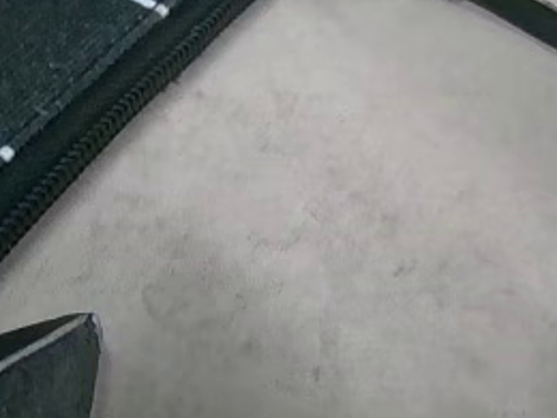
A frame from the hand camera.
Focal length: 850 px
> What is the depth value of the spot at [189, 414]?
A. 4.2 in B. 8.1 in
A
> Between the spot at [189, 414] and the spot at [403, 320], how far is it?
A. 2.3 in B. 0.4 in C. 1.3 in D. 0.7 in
C
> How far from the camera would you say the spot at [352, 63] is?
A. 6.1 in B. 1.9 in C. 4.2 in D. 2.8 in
A
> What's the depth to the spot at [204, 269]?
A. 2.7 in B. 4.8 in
B
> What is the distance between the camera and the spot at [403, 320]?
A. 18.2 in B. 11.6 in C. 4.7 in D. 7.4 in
C
